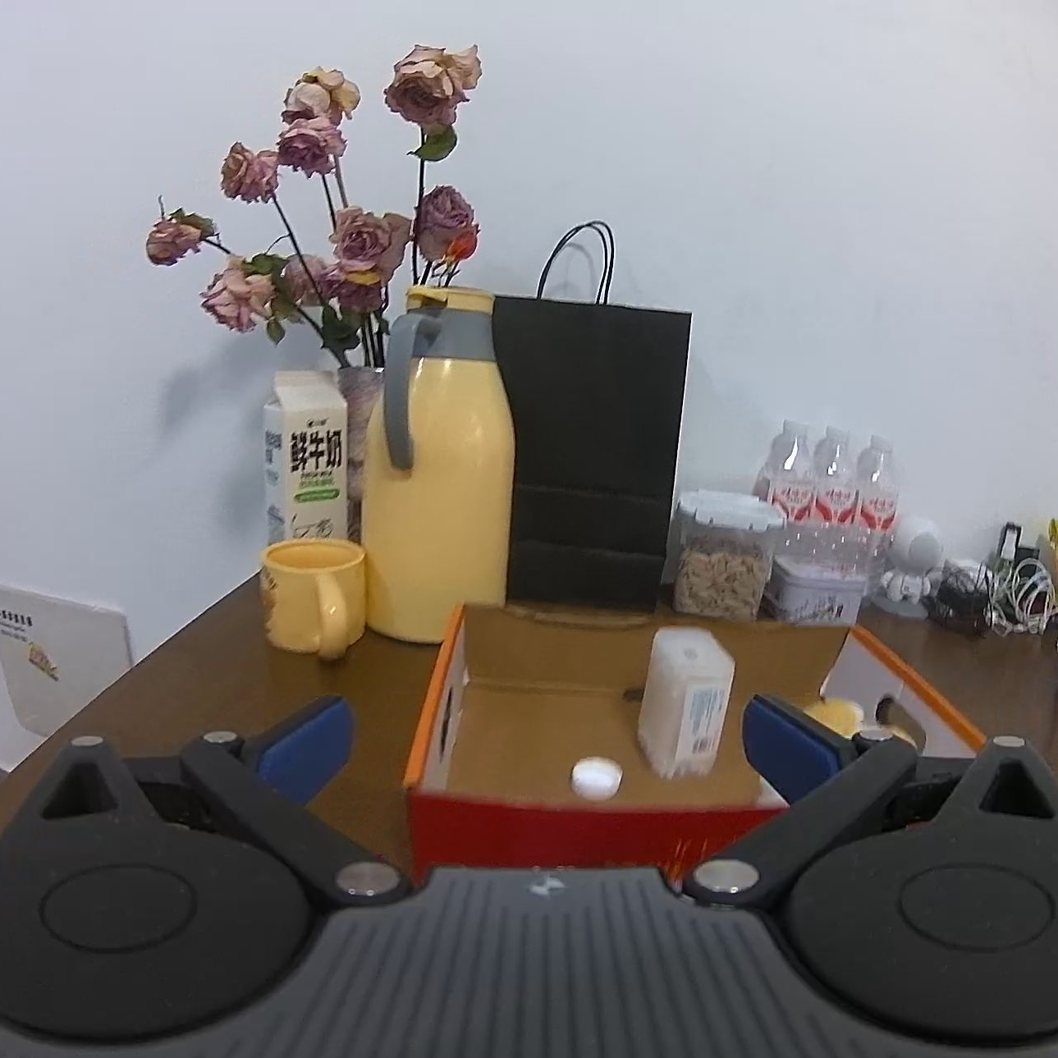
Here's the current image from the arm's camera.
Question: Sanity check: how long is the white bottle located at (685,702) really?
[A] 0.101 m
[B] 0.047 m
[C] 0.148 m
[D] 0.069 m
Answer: [A]

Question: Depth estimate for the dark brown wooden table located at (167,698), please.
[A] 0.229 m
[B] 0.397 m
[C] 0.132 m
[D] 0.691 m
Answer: [B]

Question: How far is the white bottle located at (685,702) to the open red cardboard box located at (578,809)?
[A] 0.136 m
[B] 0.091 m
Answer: [A]

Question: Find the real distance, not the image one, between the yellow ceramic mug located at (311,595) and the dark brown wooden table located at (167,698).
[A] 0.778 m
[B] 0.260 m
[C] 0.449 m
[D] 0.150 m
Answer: [D]

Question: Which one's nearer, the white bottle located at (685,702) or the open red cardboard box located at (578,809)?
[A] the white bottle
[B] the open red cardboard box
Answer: [B]

